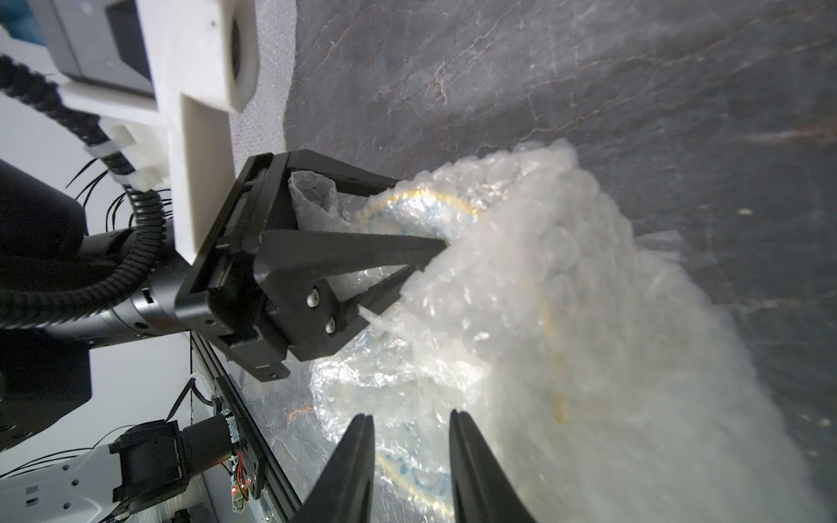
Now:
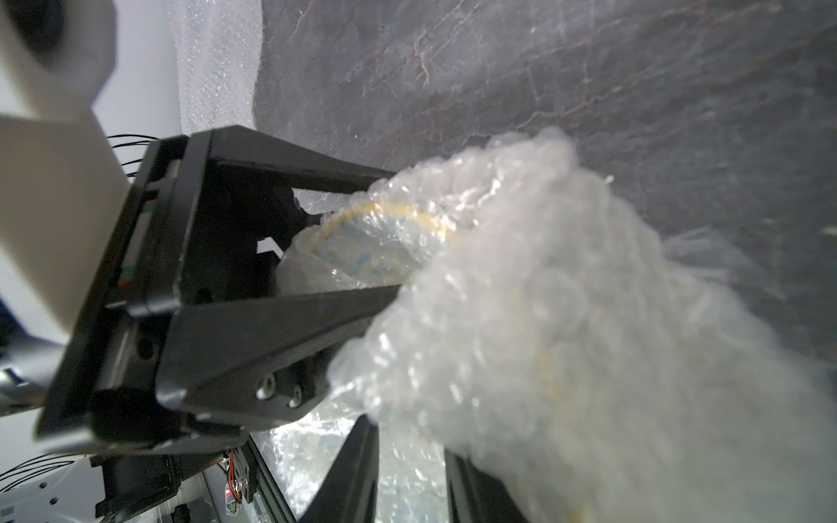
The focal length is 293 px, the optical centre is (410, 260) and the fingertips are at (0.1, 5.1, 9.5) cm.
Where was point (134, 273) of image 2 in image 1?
[234, 230]
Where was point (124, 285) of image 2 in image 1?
[227, 236]
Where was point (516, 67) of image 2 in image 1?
[519, 94]
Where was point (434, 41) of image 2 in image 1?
[452, 71]
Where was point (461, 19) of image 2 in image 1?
[475, 55]
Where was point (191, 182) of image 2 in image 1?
[273, 181]
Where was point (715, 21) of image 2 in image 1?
[662, 65]
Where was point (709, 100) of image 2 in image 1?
[660, 120]
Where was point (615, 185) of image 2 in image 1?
[599, 181]
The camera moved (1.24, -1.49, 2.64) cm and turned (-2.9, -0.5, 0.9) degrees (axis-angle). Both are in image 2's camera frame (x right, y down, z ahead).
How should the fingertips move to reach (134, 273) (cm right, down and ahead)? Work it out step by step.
Same point in image 1: (234, 230)
Lens distortion: small
With the camera's turn undone = (234, 230) rotated by (2.9, 0.5, -0.9) degrees = (236, 218)
Disparity in x = 236 - 134 = 102 px
Pixels from centre = 236 - 410 = -174 px
Depth = (focal length * move right - pixels from centre * move ahead) / disparity = (293 * 1.24 - (-174) * 2.64) / 102 = (363.32 - (-459.36)) / 102 = 822.68 / 102 = 8.1 cm
Right of the camera = (x - centre x) * depth / focal length = (134 - 410) * 8.1 / 293 = -7.6 cm
Down from the camera = (y - centre y) * depth / focal length = (273 - 260) * 8.1 / 293 = 0.4 cm
From the fingertips = (right, down, depth) - fingertips = (-7.6, 0.4, 8.1) - (0.1, 5.1, 9.5) = (-7.7, -4.7, -1.4) cm
Would closing now pinch that exact spot? no
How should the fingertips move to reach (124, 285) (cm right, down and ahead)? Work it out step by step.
Same point in image 1: (227, 236)
Lens distortion: small
With the camera's turn undone = (227, 236) rotated by (2.9, 0.5, -0.9) degrees = (229, 224)
Disparity in x = 229 - 124 = 105 px
Pixels from centre = 229 - 410 = -181 px
Depth = (focal length * move right - pixels from centre * move ahead) / disparity = (293 * 1.24 - (-181) * 2.64) / 105 = (363.32 - (-477.84)) / 105 = 841.16 / 105 = 8.0 cm
Right of the camera = (x - centre x) * depth / focal length = (124 - 410) * 8.0 / 293 = -7.8 cm
Down from the camera = (y - centre y) * depth / focal length = (285 - 260) * 8.0 / 293 = 0.7 cm
From the fingertips = (right, down, depth) - fingertips = (-7.8, 0.7, 8.0) - (0.1, 5.1, 9.5) = (-7.9, -4.4, -1.5) cm
Would closing now pinch that exact spot? no
